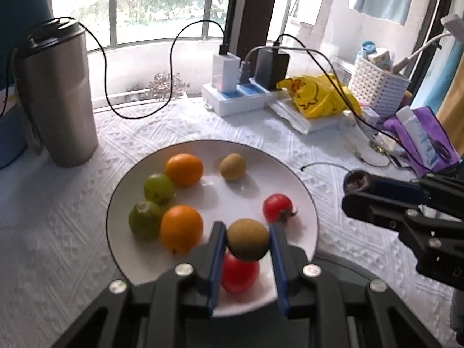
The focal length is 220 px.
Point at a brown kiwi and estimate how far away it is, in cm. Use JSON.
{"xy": [248, 236], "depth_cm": 10.8}
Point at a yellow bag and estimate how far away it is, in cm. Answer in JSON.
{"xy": [314, 95], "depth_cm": 30.1}
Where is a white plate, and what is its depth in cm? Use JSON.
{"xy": [222, 200], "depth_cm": 20.8}
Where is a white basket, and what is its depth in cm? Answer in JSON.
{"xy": [377, 89], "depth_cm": 33.6}
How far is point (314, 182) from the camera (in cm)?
25.3
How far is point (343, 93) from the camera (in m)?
0.284
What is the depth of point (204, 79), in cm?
165.8
